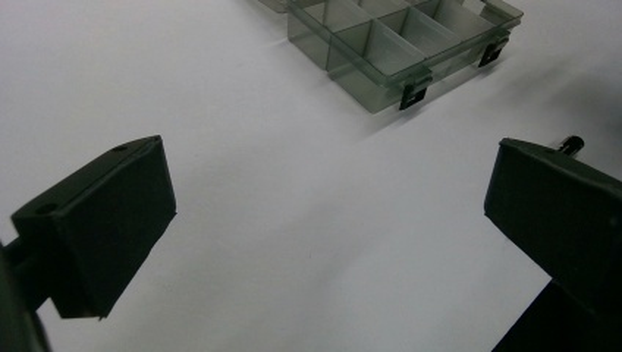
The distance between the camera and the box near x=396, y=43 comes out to two hundred sixty-eight millimetres.
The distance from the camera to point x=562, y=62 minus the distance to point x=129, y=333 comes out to one hundred ninety-one millimetres.
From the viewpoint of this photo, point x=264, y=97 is two hundred sixty-five millimetres away.
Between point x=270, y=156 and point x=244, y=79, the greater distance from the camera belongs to point x=244, y=79.
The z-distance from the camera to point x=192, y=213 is one hundred ninety-nine millimetres.
